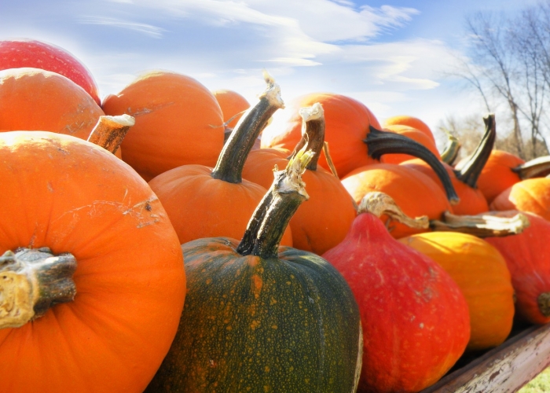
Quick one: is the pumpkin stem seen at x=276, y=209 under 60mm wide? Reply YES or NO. YES.
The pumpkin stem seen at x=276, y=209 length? 130mm.
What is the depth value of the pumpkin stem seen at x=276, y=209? 765mm.
